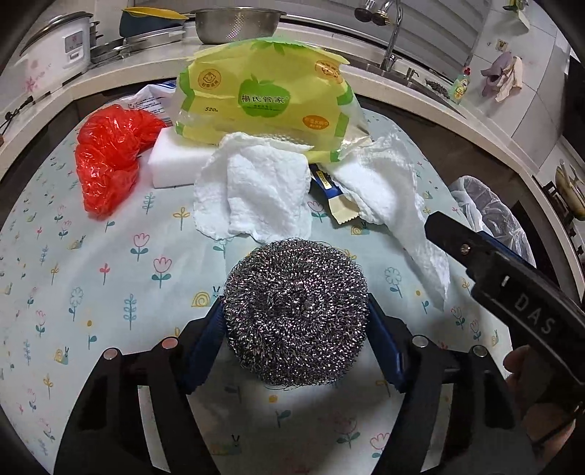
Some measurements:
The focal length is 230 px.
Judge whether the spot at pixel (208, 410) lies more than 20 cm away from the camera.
no
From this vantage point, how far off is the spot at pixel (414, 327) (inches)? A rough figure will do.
Somewhere near 6 in.
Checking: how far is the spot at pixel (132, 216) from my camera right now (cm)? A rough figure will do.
Depth: 16 cm.
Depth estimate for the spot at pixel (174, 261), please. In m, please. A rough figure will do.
The depth is 0.14 m.
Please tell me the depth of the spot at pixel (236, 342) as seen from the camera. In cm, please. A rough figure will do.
9 cm, roughly.
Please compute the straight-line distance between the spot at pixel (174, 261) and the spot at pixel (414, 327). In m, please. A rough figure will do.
About 0.19 m, straight-line.
